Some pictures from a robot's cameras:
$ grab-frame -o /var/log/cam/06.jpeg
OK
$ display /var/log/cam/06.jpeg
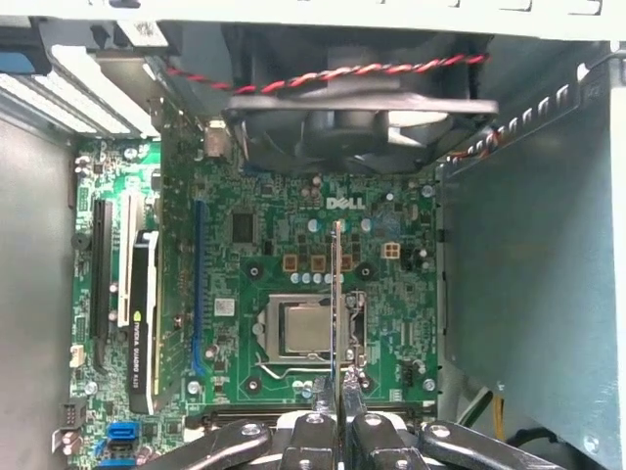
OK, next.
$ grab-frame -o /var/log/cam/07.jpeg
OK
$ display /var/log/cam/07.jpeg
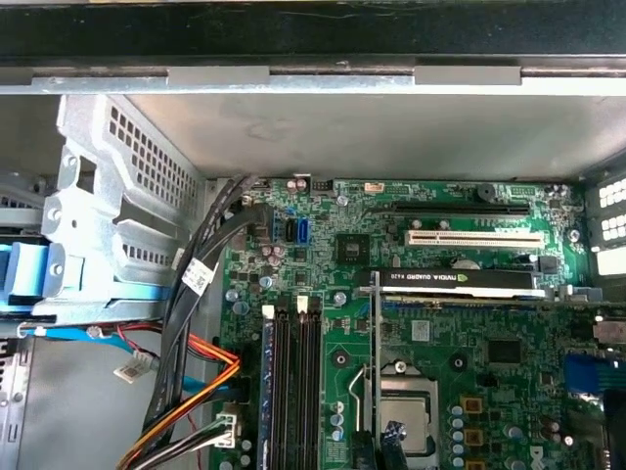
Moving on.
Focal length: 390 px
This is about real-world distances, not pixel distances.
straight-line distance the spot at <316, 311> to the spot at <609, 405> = 110 mm
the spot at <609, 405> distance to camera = 134 mm
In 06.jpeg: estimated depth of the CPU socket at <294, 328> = 252 mm
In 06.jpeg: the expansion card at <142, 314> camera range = 187 mm
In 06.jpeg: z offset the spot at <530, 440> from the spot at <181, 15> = 162 mm
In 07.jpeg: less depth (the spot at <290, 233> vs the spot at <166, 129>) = the spot at <166, 129>
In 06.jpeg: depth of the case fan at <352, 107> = 122 mm
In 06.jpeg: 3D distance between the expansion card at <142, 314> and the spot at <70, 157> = 137 mm
